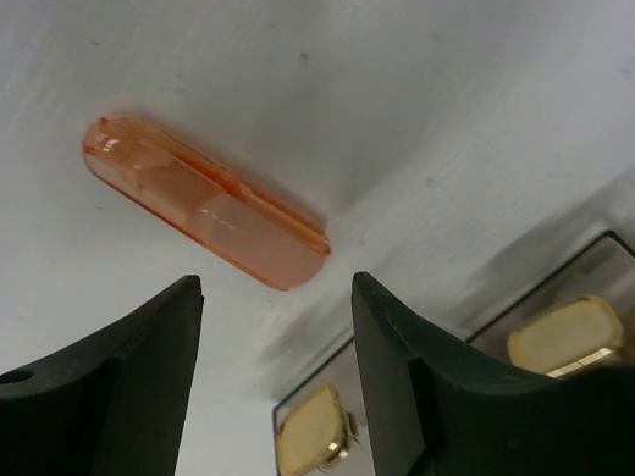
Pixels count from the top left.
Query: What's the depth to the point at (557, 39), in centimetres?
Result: 14.3 cm.
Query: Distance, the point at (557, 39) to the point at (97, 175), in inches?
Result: 5.5 in.
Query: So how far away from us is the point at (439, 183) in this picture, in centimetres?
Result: 17.0 cm.
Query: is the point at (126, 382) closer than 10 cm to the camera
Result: Yes.
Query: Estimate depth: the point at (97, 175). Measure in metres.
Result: 0.134 m.
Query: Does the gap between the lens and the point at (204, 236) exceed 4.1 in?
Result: Yes.
